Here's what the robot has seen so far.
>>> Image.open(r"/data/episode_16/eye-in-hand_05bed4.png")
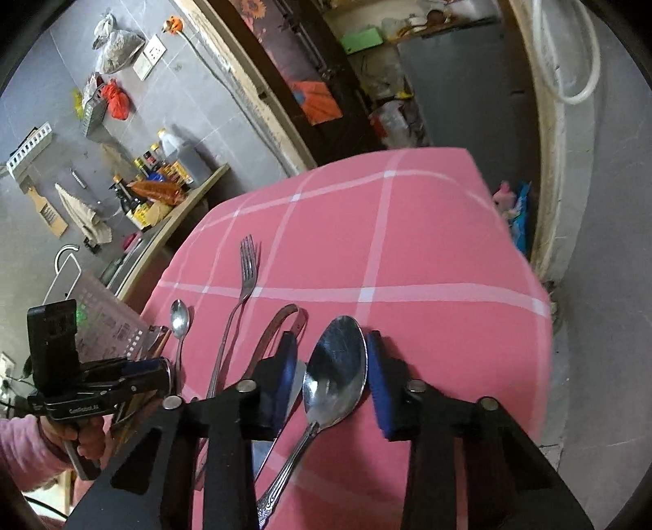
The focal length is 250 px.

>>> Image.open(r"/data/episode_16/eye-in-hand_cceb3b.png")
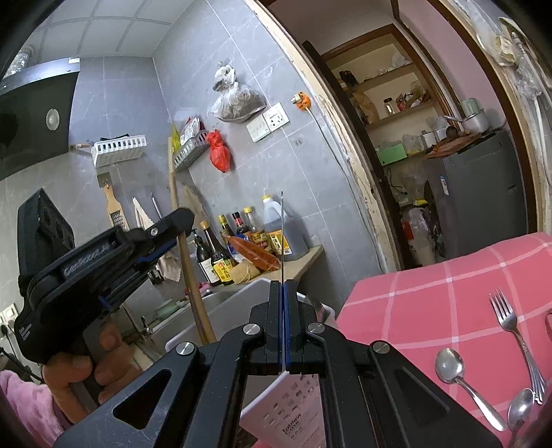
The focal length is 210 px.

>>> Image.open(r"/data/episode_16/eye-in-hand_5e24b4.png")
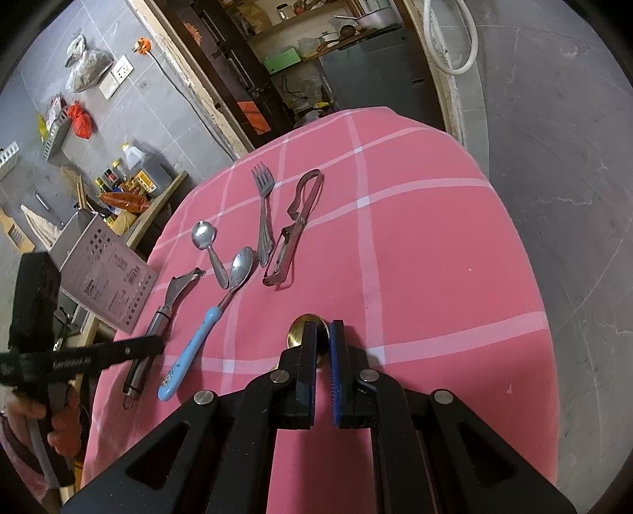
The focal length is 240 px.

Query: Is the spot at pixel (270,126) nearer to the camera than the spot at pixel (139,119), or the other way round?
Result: the spot at pixel (139,119)
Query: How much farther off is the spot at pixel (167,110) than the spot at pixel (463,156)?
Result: 406 mm
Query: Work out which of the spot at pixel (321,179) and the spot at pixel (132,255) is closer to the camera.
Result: the spot at pixel (321,179)
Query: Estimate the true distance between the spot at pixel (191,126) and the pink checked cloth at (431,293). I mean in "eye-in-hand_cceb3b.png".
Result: 1017 mm
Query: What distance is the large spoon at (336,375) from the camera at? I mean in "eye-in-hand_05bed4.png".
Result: 109 mm
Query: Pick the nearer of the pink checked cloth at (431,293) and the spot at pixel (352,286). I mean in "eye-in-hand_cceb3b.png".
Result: the pink checked cloth at (431,293)
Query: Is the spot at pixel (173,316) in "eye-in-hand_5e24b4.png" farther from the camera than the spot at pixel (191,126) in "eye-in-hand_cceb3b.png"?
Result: no
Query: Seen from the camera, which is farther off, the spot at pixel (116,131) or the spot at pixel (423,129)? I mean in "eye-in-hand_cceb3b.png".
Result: the spot at pixel (423,129)
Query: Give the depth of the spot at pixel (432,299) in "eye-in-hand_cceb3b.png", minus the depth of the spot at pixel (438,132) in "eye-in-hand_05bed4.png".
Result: -536 mm
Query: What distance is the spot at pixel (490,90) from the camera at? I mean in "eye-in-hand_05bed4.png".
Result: 543 mm
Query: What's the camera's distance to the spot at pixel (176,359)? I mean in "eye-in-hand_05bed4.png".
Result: 213 mm
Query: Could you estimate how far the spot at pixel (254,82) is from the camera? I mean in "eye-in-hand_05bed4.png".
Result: 492 mm
